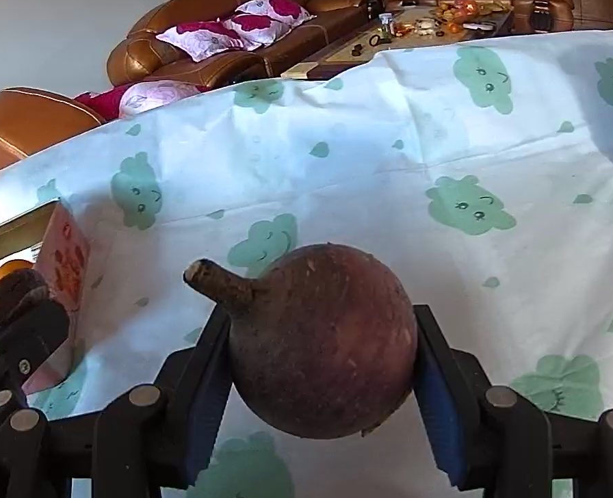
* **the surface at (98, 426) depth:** 6.5 centimeters.
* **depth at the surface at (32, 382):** 19.7 centimeters.
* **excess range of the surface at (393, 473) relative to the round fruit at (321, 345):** 5.0 centimeters.
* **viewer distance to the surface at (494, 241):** 21.3 centimeters.
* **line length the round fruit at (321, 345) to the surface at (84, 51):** 276.7 centimeters.
